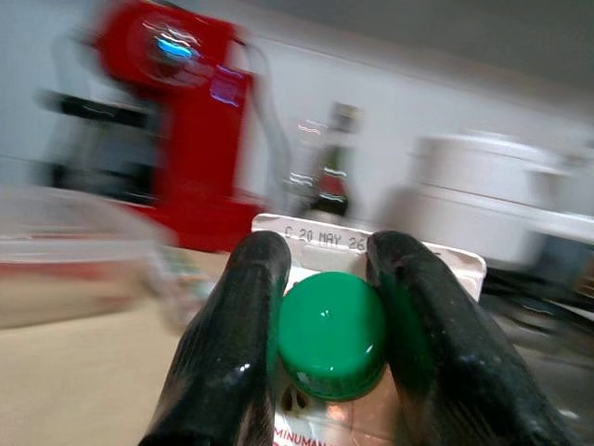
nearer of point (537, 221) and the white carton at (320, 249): white carton at (320, 249)
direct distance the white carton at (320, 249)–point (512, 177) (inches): 20
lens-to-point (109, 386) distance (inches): 7
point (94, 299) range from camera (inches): 10
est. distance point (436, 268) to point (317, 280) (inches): 1
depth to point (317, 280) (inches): 4
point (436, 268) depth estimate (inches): 3
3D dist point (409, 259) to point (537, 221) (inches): 23
